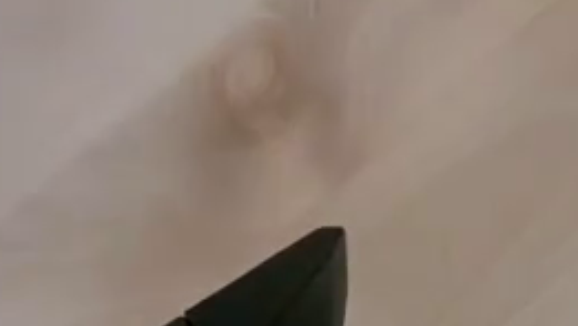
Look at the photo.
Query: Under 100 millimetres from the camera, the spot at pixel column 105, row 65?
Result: No.
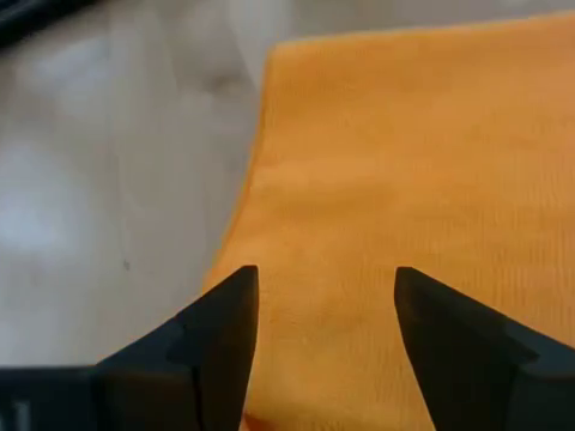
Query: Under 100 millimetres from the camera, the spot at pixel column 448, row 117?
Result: No.
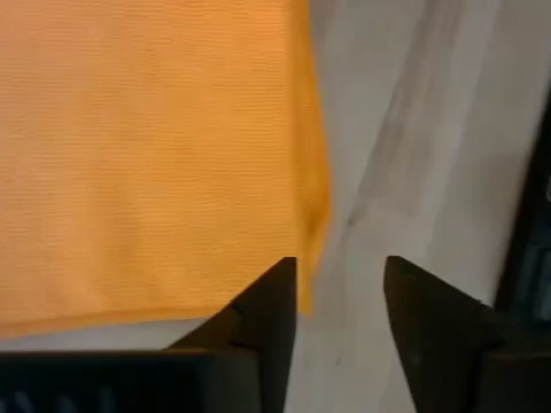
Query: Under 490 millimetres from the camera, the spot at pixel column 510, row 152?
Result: Yes.
